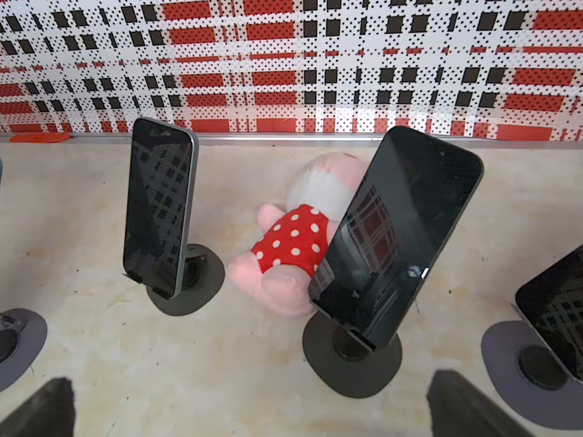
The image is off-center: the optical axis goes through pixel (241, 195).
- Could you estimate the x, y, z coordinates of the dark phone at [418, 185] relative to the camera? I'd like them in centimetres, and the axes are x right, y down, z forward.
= (11.8, -0.6, 26.0)
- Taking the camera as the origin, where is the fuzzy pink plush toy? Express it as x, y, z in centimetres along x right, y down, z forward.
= (1.7, 6.1, 30.6)
